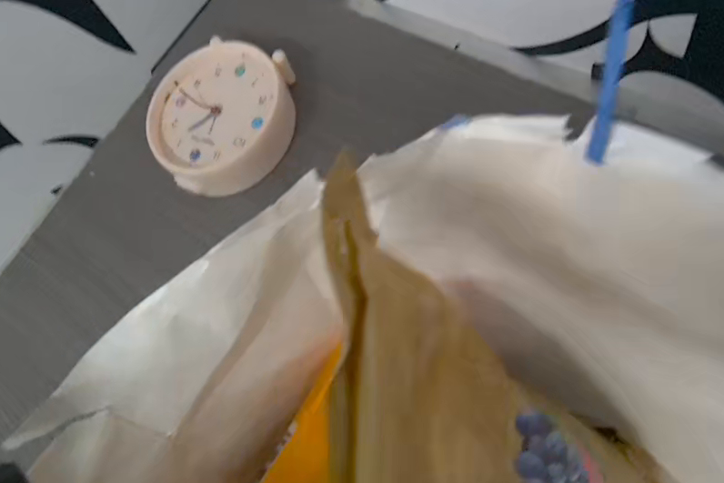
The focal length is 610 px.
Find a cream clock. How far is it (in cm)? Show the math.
Position in the image: (221, 115)
Endpoints: (209, 196), (233, 40)
Size in the image = √((233 − 209)² + (196 − 40)²) = 158 px
Actual size ≈ 13.6 cm
Depth = focal length × actual size / size in the image = 610 × 13.6 / 158 = 52.5 cm
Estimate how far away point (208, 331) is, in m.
0.199
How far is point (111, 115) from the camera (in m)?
0.664
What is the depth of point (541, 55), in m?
0.518
